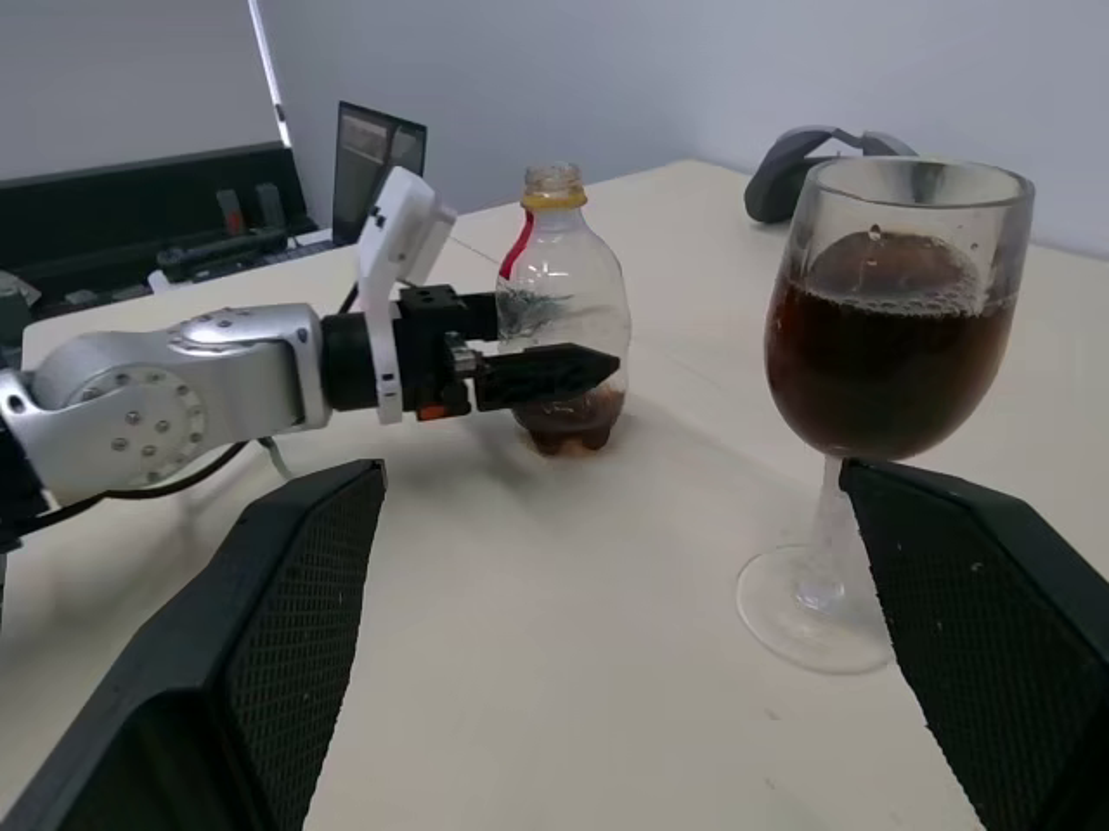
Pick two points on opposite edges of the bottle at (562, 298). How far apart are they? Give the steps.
True span: about 14.6 cm
Edge pixels: (553, 165), (573, 454)
Apparent span = sqrt((573 - 553)^2 + (454 - 165)^2) = 290 px
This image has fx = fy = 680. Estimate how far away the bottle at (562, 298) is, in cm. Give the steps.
Distance = focal length * true span / apparent span = 680 * 14.6 / 290 = 34.2 cm
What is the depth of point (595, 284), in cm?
33.2
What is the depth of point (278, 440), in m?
0.389
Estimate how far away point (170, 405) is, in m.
0.269
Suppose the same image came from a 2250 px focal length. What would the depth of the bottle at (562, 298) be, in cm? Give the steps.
Distance = focal length * true span / apparent span = 2250 * 14.6 / 290 = 113.3 cm
